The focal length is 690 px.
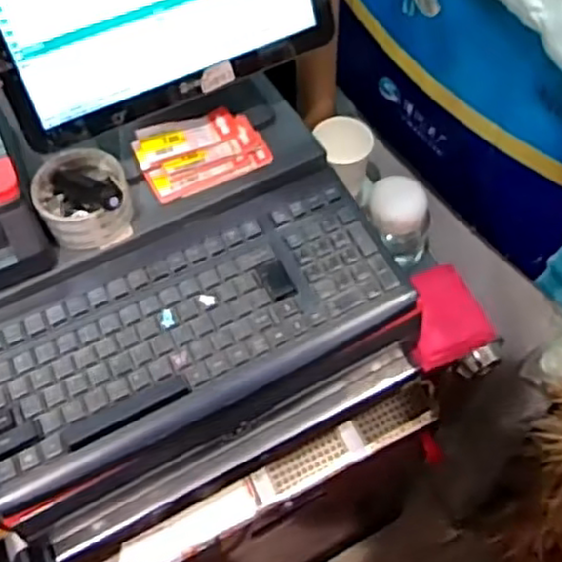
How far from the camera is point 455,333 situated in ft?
2.323

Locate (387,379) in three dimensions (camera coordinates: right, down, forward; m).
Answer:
(0.111, 0.098, 0.746)

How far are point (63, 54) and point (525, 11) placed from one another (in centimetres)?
37.1

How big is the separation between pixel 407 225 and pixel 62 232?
0.340 metres

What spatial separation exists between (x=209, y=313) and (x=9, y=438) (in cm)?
18.6

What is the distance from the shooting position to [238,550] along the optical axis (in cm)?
136.9

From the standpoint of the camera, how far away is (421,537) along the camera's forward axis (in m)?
1.448

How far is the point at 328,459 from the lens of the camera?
0.901m

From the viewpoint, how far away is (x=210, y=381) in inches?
23.42

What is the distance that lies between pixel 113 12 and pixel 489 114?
37.7cm

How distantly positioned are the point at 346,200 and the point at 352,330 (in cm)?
12.4

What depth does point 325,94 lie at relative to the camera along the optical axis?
30.94 inches

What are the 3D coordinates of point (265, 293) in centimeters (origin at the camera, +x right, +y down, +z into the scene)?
(-1.4, 0.8, 62.5)

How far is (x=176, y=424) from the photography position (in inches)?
23.08

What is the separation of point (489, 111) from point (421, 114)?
118 mm

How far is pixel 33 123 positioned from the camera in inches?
21.84

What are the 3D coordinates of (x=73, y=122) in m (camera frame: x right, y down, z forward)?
(-0.174, -0.134, 0.566)

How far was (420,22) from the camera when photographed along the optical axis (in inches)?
27.81
